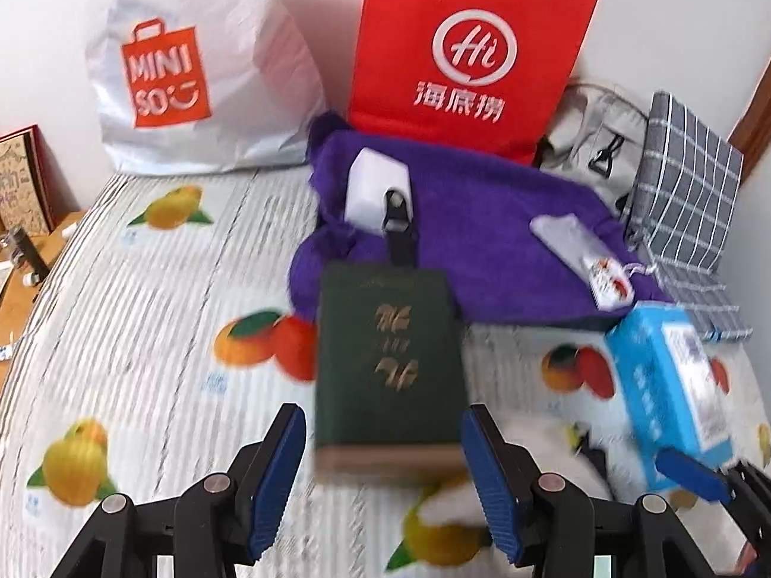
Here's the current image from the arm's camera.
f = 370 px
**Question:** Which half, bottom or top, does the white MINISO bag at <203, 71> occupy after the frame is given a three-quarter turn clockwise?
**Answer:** bottom

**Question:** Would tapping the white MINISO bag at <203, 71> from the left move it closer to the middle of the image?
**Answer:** yes

